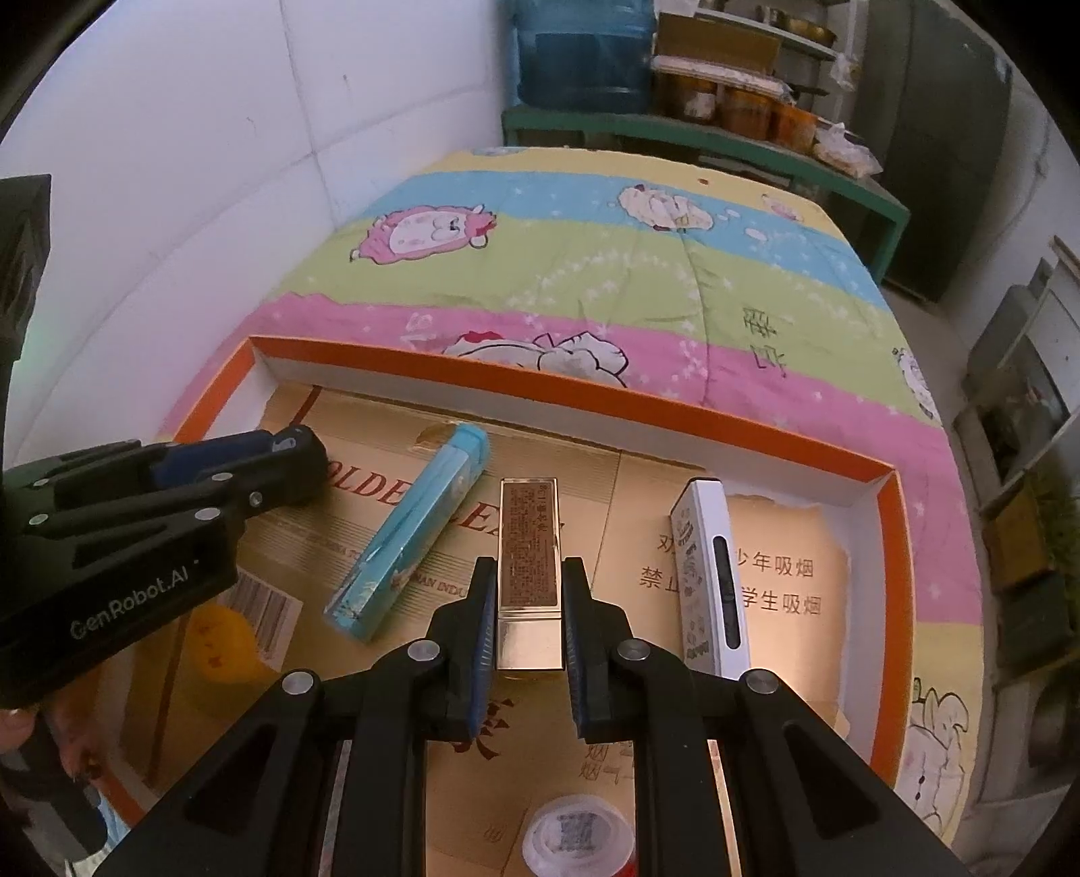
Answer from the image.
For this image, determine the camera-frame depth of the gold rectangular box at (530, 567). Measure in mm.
about 114 millimetres

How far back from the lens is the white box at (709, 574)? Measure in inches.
about 4.3 inches

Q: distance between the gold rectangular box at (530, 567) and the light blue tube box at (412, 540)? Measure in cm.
about 3.7 centimetres

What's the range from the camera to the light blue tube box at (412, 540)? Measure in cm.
about 12.1 centimetres

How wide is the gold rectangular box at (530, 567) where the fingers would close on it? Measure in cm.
about 1.7 centimetres

